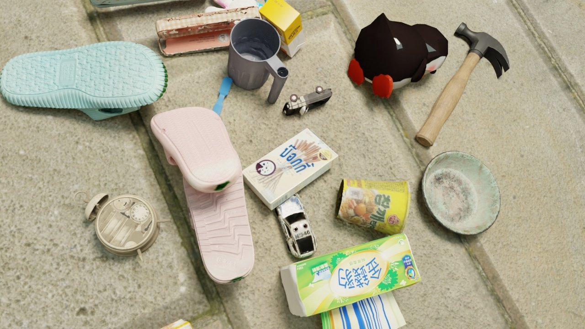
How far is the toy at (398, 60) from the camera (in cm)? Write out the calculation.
Opposite edges: (356, 39), (442, 65)
Physical size parallel to the image plane ≈ 16.9 cm
Apparent size = √((442 − 356)² + (65 − 39)²) = 90 px
Focal length ≈ 420 px
Distance = focal length × physical size / apparent size = 420 × 16.9 / 90 = 78.9 cm
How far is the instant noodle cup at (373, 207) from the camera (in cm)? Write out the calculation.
Opposite edges: (336, 208), (409, 207)
Physical size parallel to the image plane ≈ 12.4 cm
Apparent size = √((409 − 336)² + (208 − 207)²) = 73 px
Distance = focal length × physical size / apparent size = 420 × 12.4 / 73 = 71.3 cm
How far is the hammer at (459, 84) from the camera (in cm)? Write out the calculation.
Opposite edges: (468, 28), (424, 146)
Physical size parallel to the image plane ≈ 25.9 cm
Apparent size = √((468 − 424)² + (146 − 28)²) = 126 px
Distance = focal length × physical size / apparent size = 420 × 25.9 / 126 = 86.3 cm
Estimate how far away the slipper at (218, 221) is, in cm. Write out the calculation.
Opposite edges: (184, 180), (245, 277)
Physical size parallel to the image plane ≈ 18.1 cm
Apparent size = √((245 − 184)² + (277 − 180)²) = 115 px
Distance = focal length × physical size / apparent size = 420 × 18.1 / 115 = 66.1 cm
